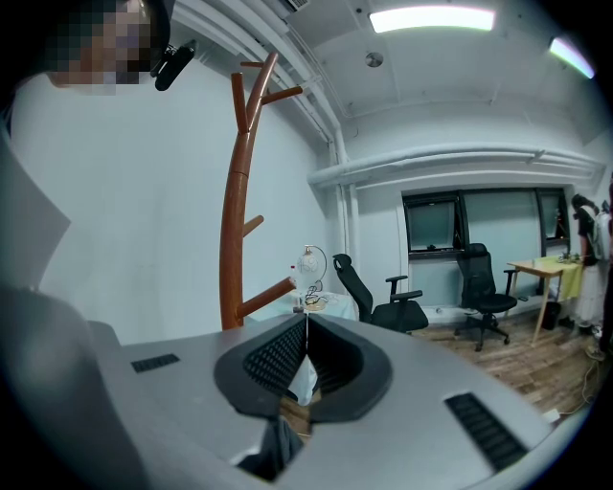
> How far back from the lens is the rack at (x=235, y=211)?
6.7 inches.
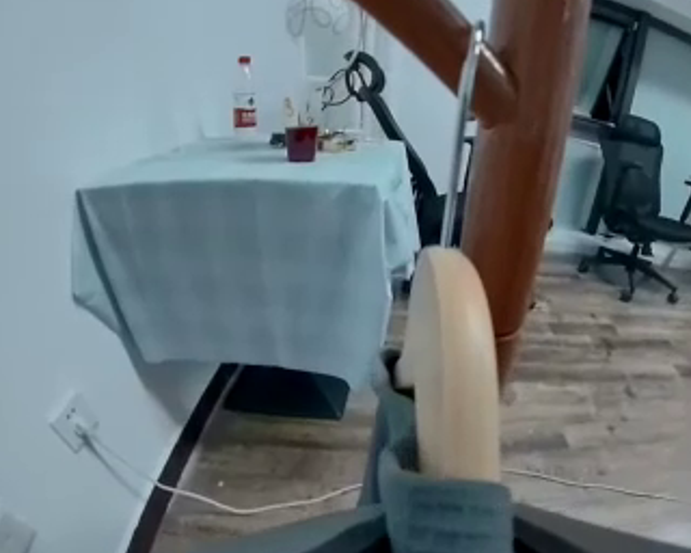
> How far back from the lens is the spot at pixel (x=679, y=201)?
62.6 inches.
